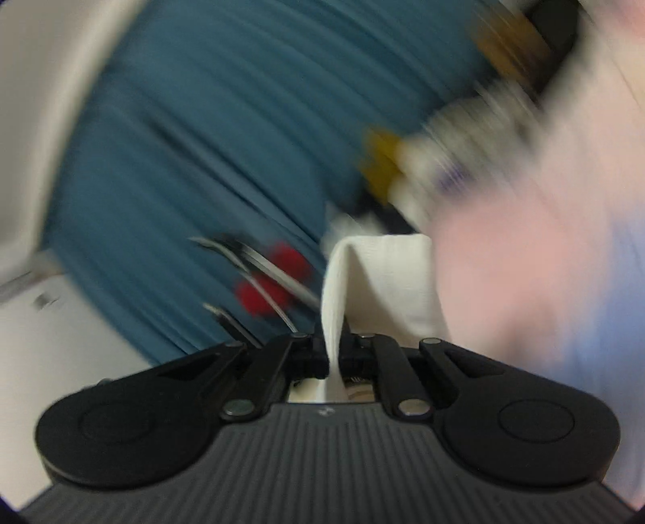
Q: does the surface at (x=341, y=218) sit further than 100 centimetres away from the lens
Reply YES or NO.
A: YES
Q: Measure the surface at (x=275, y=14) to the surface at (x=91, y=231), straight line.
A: Straight line: 182 centimetres.
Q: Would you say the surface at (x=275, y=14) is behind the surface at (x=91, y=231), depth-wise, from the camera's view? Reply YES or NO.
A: NO
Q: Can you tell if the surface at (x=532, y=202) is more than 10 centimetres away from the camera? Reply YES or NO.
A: YES
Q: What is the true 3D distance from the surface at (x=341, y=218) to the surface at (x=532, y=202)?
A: Straight line: 112 centimetres.
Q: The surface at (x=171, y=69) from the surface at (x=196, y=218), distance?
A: About 89 centimetres.
